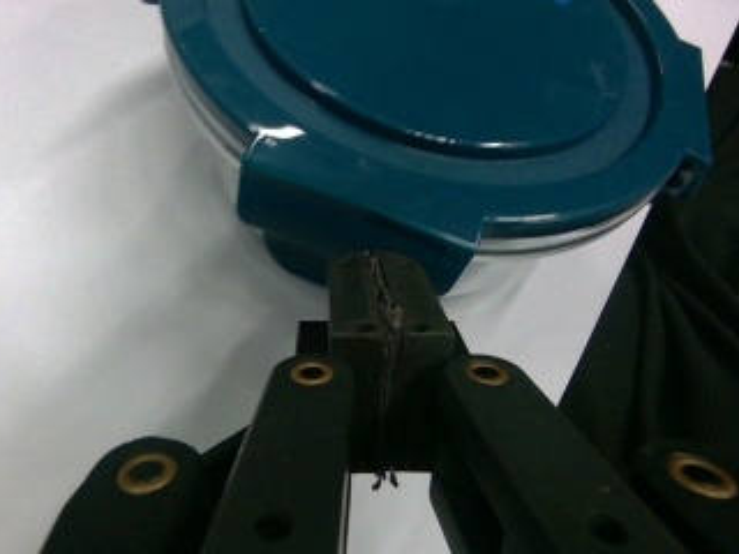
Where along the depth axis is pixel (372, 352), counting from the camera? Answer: ~0.074 m
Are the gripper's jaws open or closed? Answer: The gripper's jaws are closed.
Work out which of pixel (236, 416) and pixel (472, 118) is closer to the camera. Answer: pixel (472, 118)
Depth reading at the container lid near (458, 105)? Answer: ~0.118 m
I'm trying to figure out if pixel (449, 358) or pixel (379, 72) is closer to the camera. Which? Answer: pixel (449, 358)
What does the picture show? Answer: A black robotic gripper is in front of a round container with a dark teal-blue lid on a white surface, with dark fabric at the right.
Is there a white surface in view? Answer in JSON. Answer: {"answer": "yes"}
